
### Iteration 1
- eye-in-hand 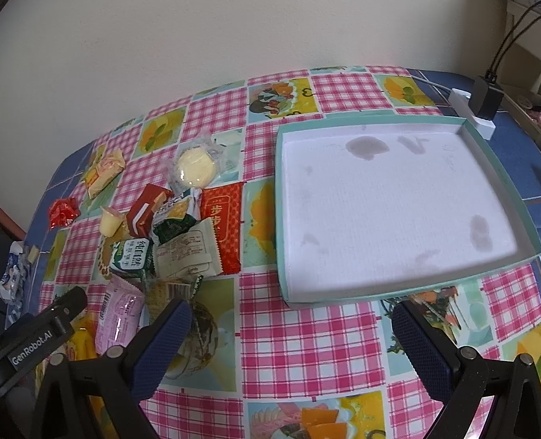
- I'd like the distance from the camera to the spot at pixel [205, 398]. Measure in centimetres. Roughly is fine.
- 17 cm
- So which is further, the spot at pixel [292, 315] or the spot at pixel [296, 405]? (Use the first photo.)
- the spot at pixel [292, 315]
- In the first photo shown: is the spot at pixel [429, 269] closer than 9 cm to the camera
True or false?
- false

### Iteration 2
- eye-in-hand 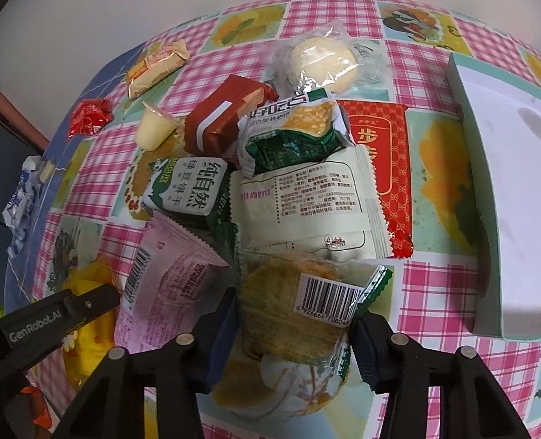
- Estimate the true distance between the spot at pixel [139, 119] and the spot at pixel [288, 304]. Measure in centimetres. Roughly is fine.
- 28 cm
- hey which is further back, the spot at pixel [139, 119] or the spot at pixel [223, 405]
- the spot at pixel [139, 119]
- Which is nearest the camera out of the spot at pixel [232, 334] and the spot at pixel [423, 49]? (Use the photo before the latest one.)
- the spot at pixel [232, 334]
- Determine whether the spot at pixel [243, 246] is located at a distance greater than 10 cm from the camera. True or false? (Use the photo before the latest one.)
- true
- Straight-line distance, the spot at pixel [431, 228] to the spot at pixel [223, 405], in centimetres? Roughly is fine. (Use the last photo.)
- 17 cm
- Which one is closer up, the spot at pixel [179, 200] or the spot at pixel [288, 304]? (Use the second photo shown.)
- the spot at pixel [288, 304]
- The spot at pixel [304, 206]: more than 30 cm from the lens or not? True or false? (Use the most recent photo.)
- false
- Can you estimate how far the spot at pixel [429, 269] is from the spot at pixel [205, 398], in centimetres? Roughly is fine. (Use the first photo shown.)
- 25 cm
